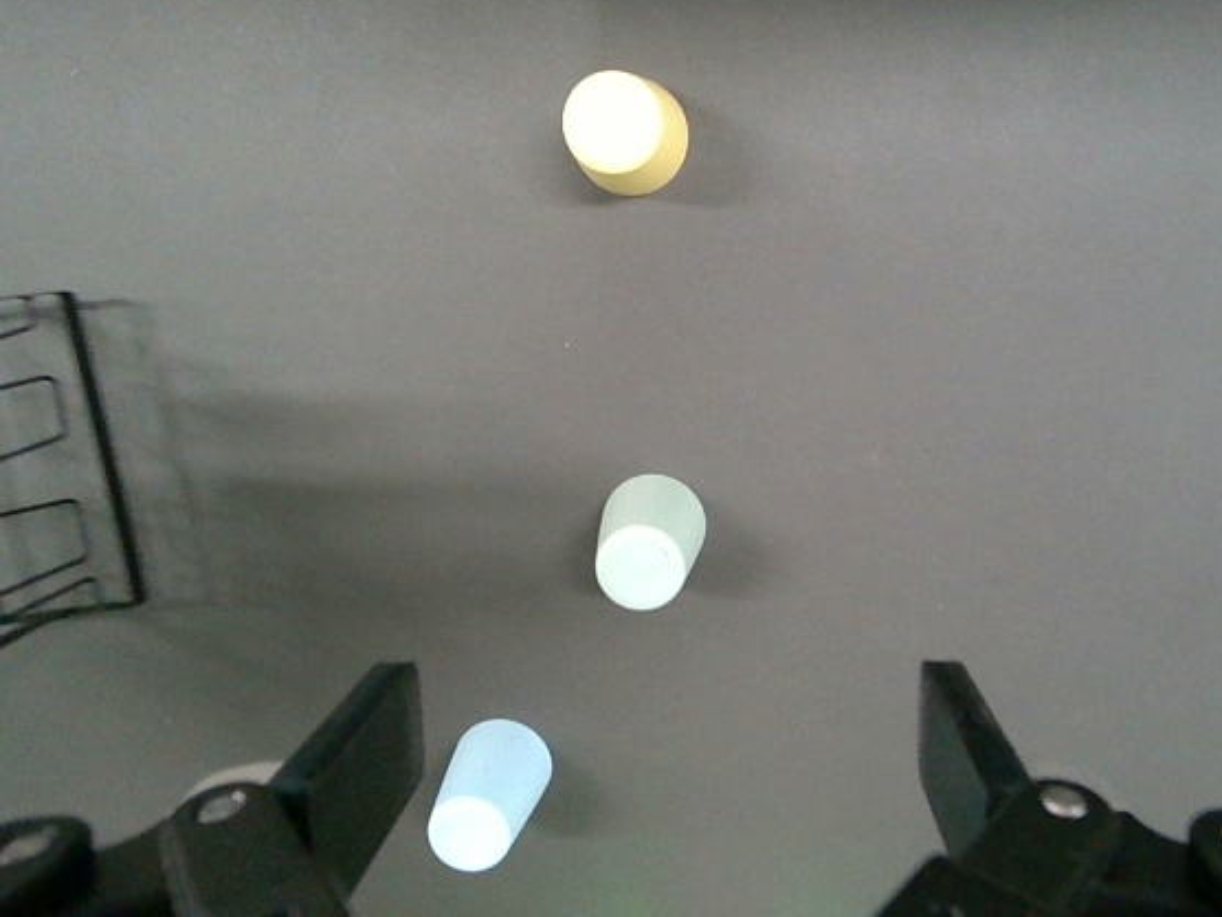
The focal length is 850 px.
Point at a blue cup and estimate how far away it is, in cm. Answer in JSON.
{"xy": [489, 797], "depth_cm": 57.2}
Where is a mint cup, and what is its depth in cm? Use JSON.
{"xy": [653, 542], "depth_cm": 52.3}
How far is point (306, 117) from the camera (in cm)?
57.0
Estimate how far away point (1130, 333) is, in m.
0.578
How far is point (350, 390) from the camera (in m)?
0.604
